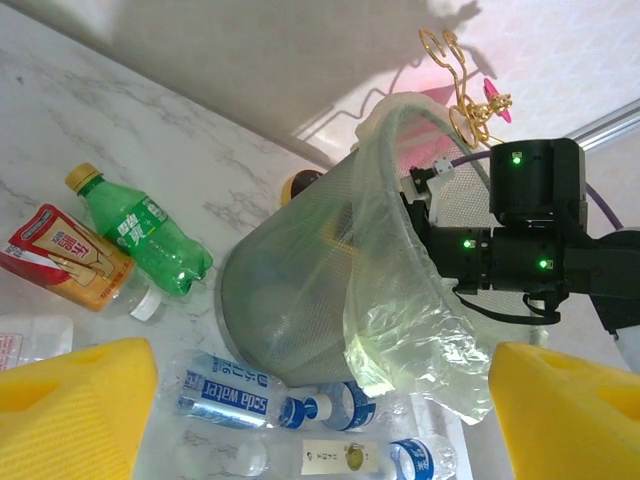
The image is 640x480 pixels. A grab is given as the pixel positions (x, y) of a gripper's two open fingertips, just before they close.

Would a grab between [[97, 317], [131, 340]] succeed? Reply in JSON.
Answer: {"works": false, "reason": "misses"}

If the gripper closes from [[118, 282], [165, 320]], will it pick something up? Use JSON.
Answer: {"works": false, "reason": "blocked"}

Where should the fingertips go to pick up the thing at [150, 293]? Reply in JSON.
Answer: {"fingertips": [[105, 314], [165, 306]]}

